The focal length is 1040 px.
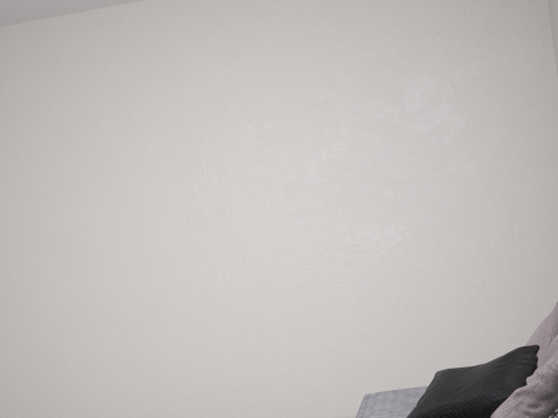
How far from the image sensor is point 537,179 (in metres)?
7.18

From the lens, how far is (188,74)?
7.73m

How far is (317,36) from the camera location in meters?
7.55

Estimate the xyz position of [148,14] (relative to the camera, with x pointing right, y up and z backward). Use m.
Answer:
(-0.96, 1.43, -7.82)

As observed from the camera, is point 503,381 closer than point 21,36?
Yes

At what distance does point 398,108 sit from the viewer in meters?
7.40

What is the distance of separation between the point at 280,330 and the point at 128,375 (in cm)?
121

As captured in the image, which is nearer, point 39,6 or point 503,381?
point 503,381

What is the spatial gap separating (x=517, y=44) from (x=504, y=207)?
1.13m

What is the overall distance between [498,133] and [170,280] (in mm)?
2585

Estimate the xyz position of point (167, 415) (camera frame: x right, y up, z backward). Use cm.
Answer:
(-83, -153, -764)

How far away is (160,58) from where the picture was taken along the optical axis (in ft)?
25.5

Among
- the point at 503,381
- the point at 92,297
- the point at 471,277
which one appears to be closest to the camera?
the point at 503,381

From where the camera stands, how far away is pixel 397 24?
743cm

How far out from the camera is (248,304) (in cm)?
755

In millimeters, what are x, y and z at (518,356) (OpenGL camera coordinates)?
(805, -495, -3461)

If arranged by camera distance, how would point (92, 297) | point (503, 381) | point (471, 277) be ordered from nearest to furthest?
point (503, 381)
point (471, 277)
point (92, 297)

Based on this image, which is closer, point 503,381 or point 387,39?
point 503,381

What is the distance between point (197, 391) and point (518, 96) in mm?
3111

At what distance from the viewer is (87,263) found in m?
7.82

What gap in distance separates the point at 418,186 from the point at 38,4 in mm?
3020

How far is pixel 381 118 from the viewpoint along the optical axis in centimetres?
743

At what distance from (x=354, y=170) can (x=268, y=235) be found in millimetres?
774
